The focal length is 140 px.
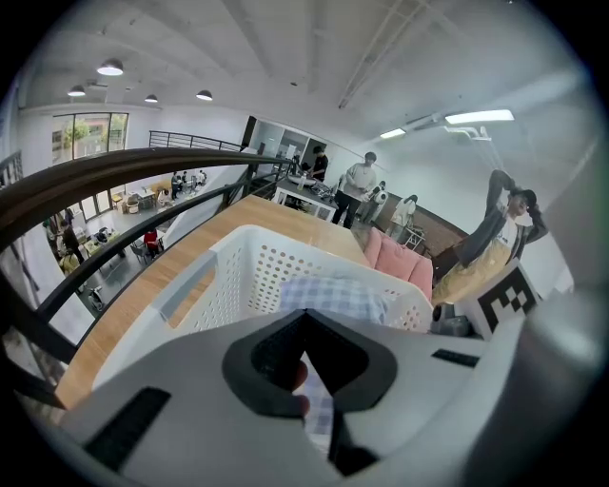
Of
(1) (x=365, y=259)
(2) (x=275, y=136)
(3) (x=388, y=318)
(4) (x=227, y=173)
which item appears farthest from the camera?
(2) (x=275, y=136)

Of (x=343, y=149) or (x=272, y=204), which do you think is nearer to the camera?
(x=272, y=204)

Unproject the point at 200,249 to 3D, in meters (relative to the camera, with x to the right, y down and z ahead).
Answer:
(-0.318, 0.027, 0.383)

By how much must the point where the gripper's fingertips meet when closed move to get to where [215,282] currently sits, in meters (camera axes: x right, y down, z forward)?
(-0.111, -0.004, 0.037)

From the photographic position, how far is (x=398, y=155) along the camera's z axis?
4.37 meters

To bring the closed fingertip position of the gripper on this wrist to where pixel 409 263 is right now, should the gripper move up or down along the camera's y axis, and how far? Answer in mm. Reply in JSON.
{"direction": "down", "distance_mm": 116}

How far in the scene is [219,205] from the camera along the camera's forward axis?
3.19 m

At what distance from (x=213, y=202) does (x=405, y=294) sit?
365.3 cm

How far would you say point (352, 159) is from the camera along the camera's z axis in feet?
15.40

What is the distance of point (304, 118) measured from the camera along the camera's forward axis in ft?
13.61

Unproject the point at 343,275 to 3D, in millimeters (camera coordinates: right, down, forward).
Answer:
(64, 58, 232)

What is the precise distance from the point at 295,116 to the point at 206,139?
128.46 inches

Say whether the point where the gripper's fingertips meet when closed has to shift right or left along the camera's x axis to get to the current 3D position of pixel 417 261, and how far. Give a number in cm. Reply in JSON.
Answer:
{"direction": "right", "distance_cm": 83.9}

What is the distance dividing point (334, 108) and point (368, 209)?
378.7 cm

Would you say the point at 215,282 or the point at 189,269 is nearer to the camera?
the point at 189,269

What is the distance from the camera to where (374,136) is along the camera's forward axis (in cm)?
417.6

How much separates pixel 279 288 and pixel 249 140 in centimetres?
652.3

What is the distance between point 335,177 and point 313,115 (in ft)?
7.81

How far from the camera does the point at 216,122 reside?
3813 millimetres

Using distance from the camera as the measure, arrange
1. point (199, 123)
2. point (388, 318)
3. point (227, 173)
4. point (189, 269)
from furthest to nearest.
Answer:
point (199, 123), point (227, 173), point (388, 318), point (189, 269)

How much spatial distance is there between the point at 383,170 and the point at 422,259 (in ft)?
16.93

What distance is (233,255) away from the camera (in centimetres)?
17.9

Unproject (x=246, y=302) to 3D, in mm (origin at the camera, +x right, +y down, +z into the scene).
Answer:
(-120, 130, 274)

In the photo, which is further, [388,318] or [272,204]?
[272,204]

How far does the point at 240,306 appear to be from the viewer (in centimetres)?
25.4

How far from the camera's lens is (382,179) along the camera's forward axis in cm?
486.0

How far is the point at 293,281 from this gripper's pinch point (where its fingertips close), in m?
0.12
